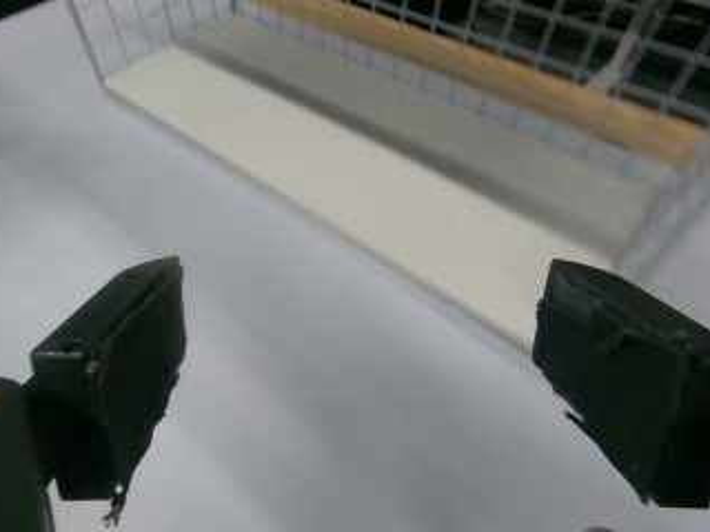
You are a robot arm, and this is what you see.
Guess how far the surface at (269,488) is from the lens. 21.3 centimetres
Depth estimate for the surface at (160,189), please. 32.4 centimetres
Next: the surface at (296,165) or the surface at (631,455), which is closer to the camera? the surface at (631,455)
